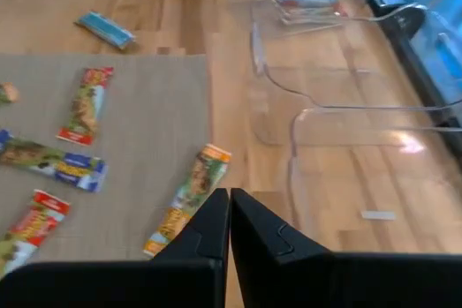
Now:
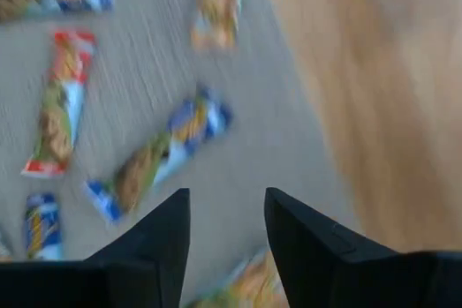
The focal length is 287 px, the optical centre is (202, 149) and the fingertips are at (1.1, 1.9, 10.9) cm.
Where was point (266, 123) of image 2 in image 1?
out of view
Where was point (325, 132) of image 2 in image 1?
out of view
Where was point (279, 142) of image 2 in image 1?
out of view
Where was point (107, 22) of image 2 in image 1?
[87, 200]
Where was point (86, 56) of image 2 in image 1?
[52, 222]
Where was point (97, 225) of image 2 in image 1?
out of view
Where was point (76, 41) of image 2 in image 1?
[52, 206]
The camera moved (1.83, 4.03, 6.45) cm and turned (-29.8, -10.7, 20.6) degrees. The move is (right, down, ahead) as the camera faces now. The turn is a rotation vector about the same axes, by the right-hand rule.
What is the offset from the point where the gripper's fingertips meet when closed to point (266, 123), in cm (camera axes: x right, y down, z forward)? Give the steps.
Match in image 1: out of view, so can't triangulate
Depth by eye ~ 23.0 cm
Right of the camera = (x - centre x) * depth / focal length = (266 - 202) * 23.0 / 287 = 5.1 cm
Down from the camera = (y - centre y) * depth / focal length = (123 - 149) * 23.0 / 287 = -2.1 cm
Offset = (right, down, depth) - fingertips = (5.1, -2.1, 23.0) - (1.1, 1.9, 10.9) = (4.0, -4.0, 12.1) cm
Between the fingers? no
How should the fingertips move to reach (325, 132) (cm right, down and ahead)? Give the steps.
Match in image 1: out of view, so can't triangulate
Depth by eye ~ 22.0 cm
Right of the camera = (x - centre x) * depth / focal length = (325 - 202) * 22.0 / 287 = 9.4 cm
Down from the camera = (y - centre y) * depth / focal length = (132 - 149) * 22.0 / 287 = -1.3 cm
Offset = (right, down, depth) - fingertips = (9.4, -1.3, 22.0) - (1.1, 1.9, 10.9) = (8.3, -3.2, 11.1) cm
Between the fingers? no
